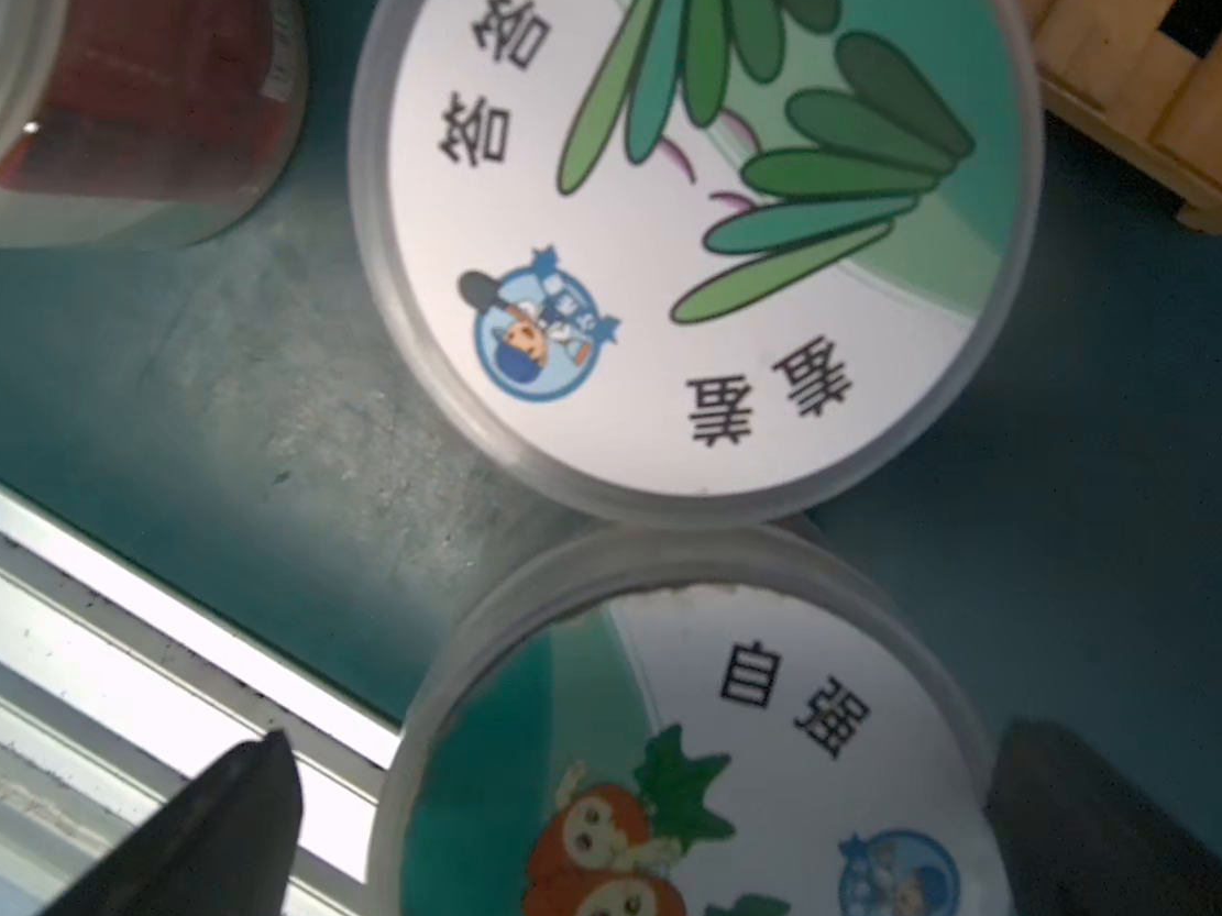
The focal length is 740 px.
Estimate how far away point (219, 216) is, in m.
0.165
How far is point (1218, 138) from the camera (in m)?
0.154
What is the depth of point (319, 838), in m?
0.191
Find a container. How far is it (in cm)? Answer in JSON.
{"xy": [712, 845], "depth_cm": 9.2}
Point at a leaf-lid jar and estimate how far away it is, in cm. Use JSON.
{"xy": [695, 146], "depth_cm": 8.9}
